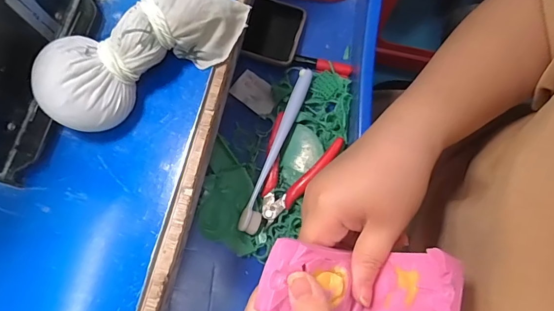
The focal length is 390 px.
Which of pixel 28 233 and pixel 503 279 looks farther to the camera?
pixel 28 233

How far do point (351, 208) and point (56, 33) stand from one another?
0.241 metres

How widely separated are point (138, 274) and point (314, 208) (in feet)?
0.415

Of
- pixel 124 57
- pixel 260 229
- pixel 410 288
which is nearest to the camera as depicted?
pixel 410 288

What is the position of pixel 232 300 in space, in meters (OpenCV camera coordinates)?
(-0.046, 0.149, 0.396)

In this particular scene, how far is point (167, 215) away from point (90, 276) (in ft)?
0.212

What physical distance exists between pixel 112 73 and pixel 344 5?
0.305 metres

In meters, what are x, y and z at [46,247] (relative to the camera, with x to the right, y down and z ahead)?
(-0.159, 0.064, 0.266)

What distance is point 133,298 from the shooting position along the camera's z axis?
255 mm

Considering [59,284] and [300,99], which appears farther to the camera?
[300,99]

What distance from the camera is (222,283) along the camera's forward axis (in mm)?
397

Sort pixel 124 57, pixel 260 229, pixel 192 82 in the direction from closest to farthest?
pixel 124 57, pixel 192 82, pixel 260 229

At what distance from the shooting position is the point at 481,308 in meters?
0.251

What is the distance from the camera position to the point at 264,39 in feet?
1.764

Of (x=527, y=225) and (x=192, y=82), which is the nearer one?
(x=527, y=225)

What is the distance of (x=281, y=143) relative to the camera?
41.4 centimetres

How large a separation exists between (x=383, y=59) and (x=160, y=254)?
2.663ft

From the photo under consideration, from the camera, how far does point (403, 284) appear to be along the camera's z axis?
23.2 cm

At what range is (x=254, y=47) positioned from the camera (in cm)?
54.4

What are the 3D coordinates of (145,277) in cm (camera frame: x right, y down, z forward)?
(-8.8, 8.2, 25.8)

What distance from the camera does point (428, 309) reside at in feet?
0.677

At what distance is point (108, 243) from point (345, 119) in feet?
0.845

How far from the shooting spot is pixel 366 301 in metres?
0.238
